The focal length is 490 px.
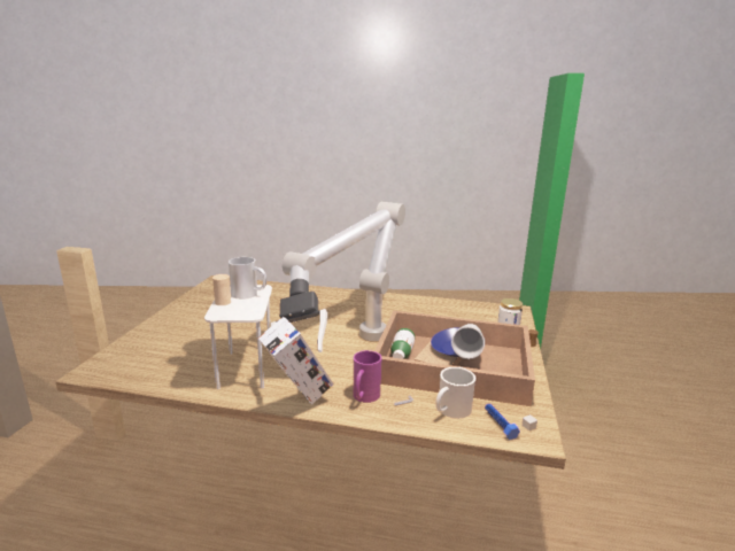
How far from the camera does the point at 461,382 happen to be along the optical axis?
3.941 ft

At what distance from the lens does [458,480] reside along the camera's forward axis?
198.1 centimetres

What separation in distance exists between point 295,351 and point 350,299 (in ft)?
2.504

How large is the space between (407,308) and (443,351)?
380mm

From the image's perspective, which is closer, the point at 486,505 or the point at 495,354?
the point at 495,354

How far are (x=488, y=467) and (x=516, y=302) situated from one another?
0.926m

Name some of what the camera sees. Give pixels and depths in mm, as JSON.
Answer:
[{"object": "box", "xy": [296, 359], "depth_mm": 1059}, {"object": "mug", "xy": [456, 395], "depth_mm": 1129}, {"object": "cylinder", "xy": [222, 289], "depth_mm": 1219}, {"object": "bolt", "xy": [503, 423], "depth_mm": 1103}]

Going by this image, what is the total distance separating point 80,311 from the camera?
1.951 meters

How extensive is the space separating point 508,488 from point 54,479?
178.8cm

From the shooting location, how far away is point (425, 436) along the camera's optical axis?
108.8 centimetres

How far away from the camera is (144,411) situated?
236.4cm

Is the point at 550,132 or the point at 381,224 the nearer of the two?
the point at 381,224

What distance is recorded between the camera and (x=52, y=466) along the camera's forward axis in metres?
2.012

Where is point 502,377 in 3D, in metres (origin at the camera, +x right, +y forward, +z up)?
(0.325, 1.191, -0.245)

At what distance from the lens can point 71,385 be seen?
4.127 feet

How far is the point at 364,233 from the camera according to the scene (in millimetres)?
1416

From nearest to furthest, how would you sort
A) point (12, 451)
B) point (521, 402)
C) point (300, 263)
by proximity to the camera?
point (521, 402)
point (300, 263)
point (12, 451)

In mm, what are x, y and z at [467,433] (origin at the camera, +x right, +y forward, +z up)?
(224, 1102, -352)
